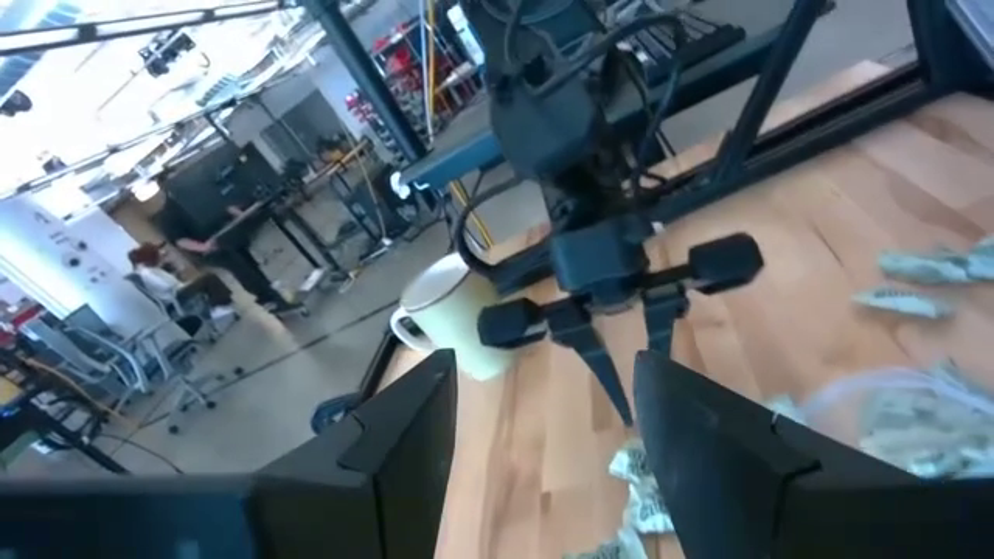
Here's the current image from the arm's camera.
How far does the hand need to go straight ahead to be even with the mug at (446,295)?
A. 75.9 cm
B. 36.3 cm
B

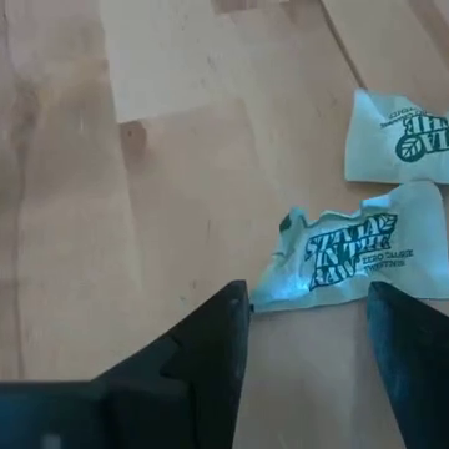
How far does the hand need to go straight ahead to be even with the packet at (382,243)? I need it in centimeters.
0.9 cm

